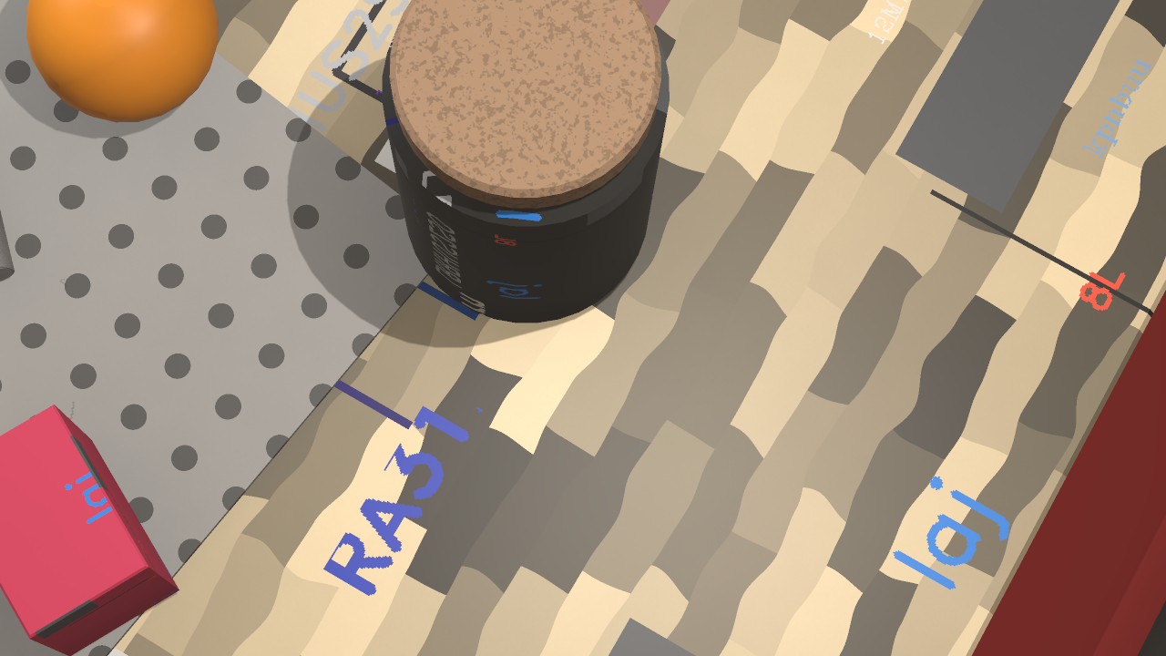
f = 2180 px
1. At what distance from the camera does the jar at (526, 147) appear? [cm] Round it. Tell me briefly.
Roughly 65 cm.
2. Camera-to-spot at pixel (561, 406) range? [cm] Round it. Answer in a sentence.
It's about 78 cm away.
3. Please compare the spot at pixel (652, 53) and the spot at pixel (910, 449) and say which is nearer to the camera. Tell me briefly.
The spot at pixel (652, 53).
